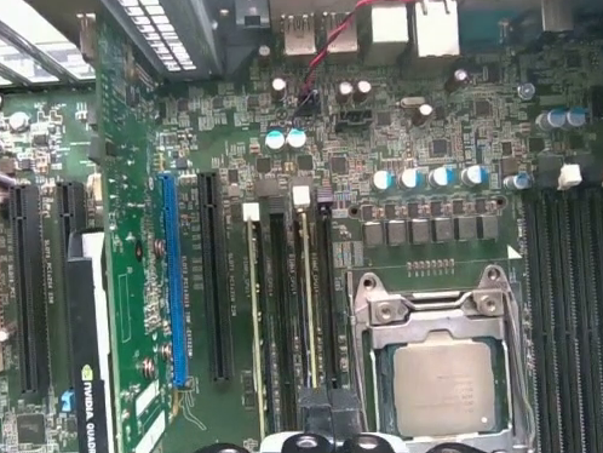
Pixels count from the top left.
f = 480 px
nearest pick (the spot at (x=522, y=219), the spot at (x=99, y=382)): spot at (x=99, y=382)
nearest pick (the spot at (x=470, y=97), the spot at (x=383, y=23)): spot at (x=383, y=23)
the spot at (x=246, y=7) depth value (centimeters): 19
